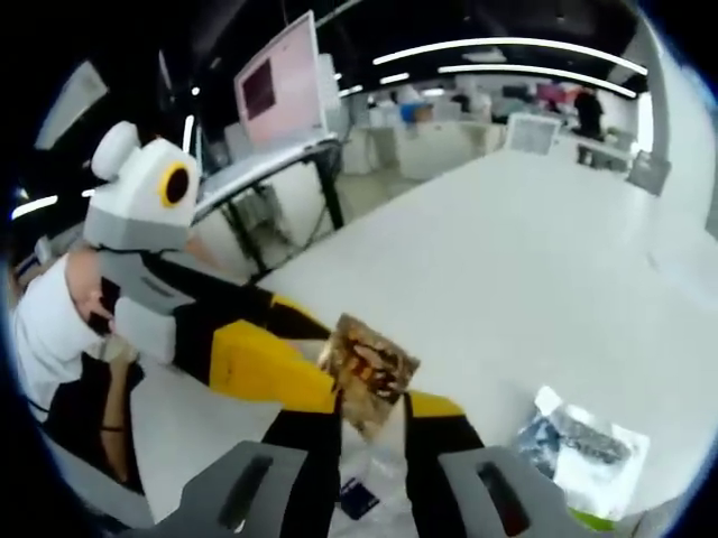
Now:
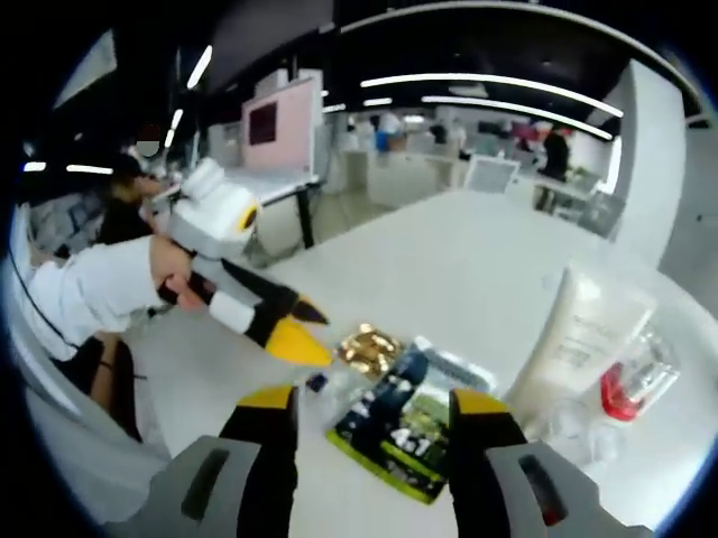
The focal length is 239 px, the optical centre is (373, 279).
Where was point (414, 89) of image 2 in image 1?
[429, 60]
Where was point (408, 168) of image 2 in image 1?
[440, 138]
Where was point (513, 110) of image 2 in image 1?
[534, 73]
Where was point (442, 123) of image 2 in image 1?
[464, 93]
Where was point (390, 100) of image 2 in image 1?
[407, 75]
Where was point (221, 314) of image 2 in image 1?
moved
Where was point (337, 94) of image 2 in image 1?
[351, 77]
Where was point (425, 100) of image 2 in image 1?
[442, 71]
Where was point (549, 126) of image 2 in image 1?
[574, 85]
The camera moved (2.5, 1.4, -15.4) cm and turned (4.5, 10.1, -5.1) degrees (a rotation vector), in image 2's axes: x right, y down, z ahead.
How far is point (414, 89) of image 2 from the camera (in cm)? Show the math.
Match in image 1: (429, 60)
Lens distortion: too large to triangulate
Depth by eye ≈ 327.6 cm
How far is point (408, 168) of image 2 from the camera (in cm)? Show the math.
Match in image 1: (440, 138)
Lens distortion: too large to triangulate
Depth by eye ≈ 239.1 cm
